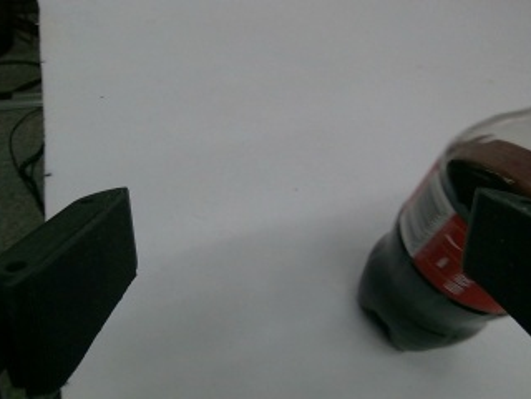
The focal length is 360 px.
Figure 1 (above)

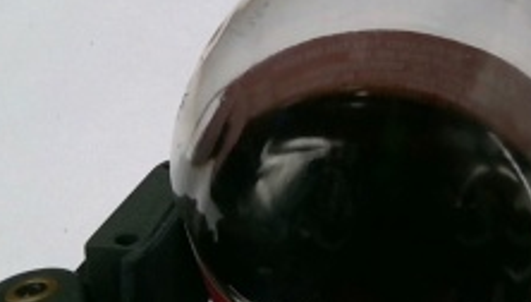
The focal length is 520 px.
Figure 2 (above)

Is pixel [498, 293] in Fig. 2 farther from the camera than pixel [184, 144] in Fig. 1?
No.
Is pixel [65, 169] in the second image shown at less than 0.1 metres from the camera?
No.
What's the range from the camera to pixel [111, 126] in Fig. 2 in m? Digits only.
0.27
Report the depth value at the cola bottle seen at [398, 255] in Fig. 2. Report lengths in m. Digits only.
0.06
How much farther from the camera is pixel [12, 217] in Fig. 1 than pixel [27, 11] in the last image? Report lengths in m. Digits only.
0.63
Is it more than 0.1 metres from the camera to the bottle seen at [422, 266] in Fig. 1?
Yes.
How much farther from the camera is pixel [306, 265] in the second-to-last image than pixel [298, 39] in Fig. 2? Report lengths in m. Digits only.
0.15
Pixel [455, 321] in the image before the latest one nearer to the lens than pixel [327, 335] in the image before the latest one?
Yes.
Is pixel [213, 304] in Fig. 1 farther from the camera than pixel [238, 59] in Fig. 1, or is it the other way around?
pixel [238, 59] in Fig. 1
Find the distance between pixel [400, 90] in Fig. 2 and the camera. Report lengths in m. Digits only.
0.06
